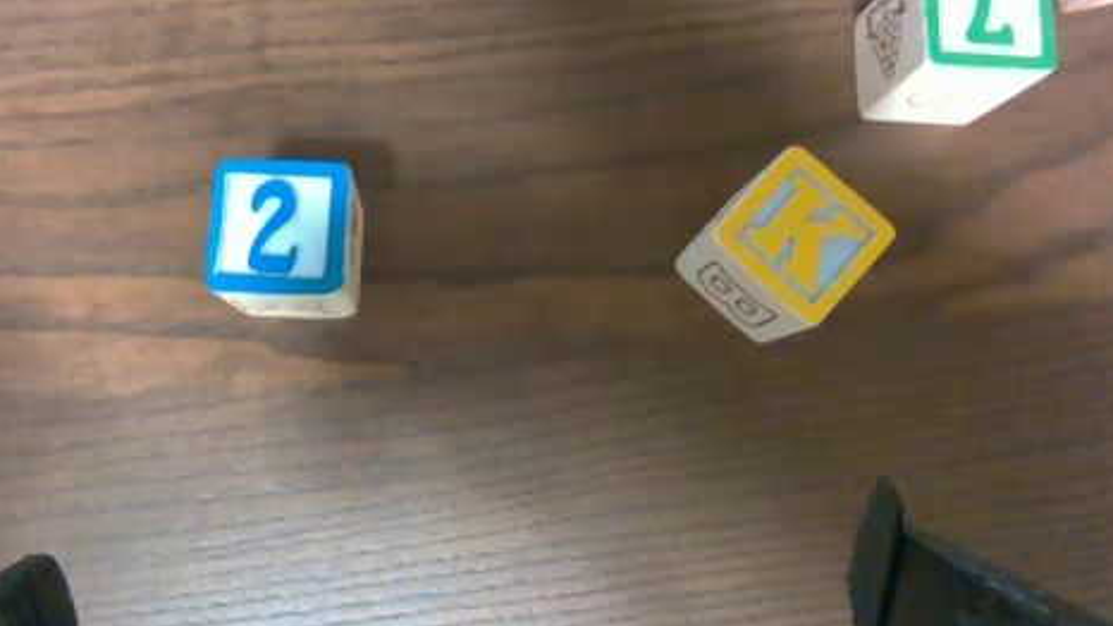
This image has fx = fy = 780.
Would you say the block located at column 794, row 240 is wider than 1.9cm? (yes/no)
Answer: yes
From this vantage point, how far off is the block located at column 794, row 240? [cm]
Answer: Estimated at 16.8cm.
